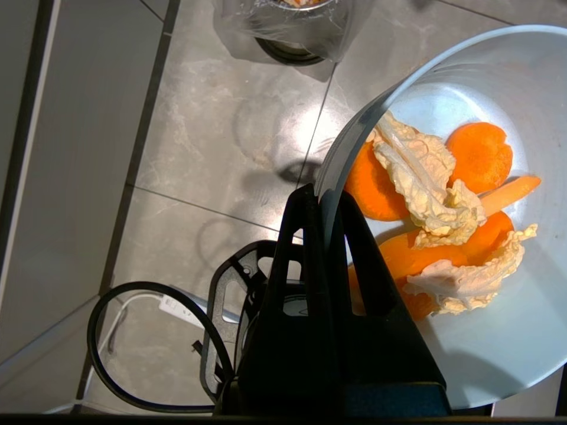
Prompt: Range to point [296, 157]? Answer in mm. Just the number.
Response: 894

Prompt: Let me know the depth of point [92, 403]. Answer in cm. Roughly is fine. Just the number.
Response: 101

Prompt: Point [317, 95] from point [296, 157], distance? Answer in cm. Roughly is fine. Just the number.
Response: 15

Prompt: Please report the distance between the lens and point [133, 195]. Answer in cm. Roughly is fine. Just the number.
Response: 92

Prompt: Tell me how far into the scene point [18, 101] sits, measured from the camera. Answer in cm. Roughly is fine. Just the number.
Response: 44

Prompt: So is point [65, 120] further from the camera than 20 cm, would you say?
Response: Yes.

